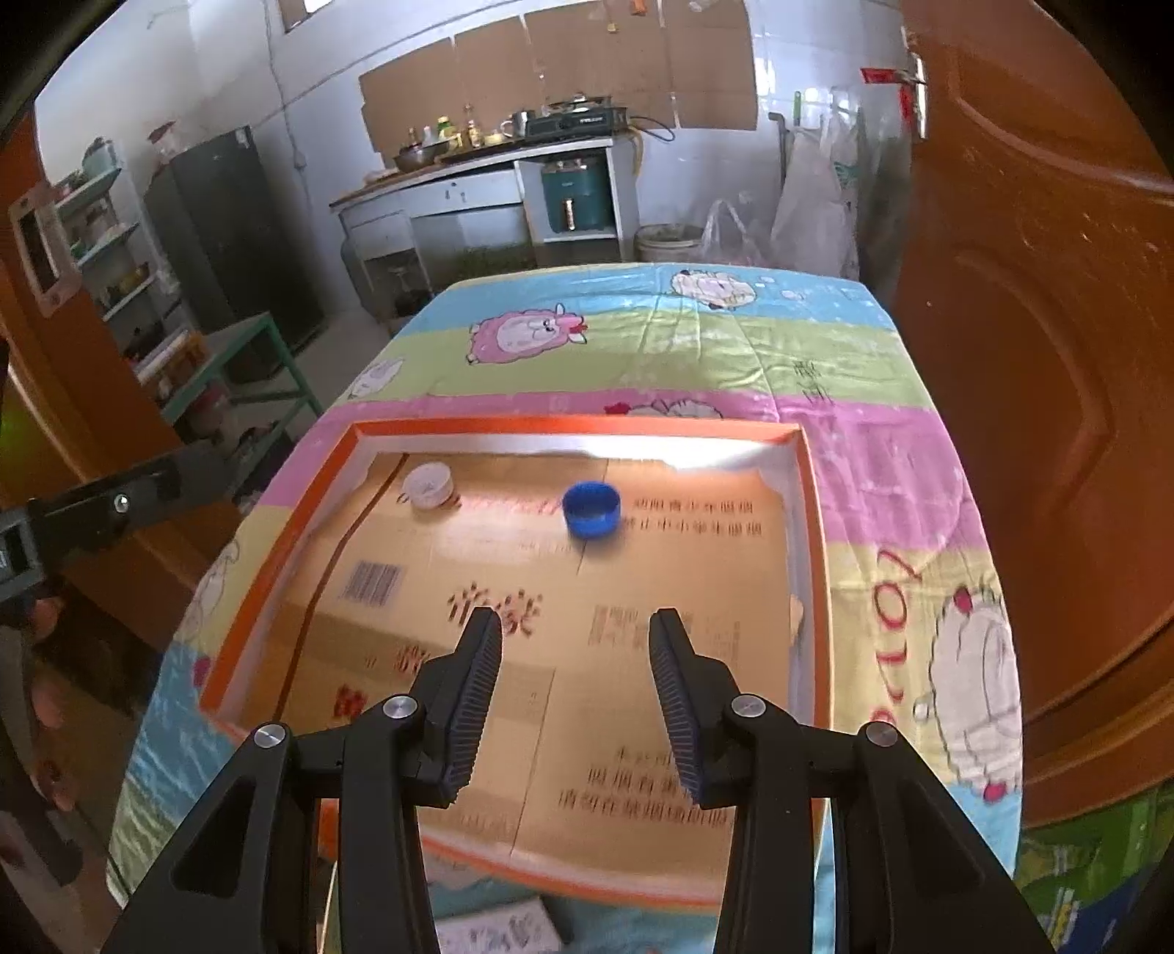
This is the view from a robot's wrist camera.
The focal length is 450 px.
| depth of the white cap at <430, 485> | 269 mm. |
| the blue cap at <588, 505> width, estimated | 29 mm. |
| farther target (the colourful cartoon quilt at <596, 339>, the blue cap at <588, 505>) | The colourful cartoon quilt. |
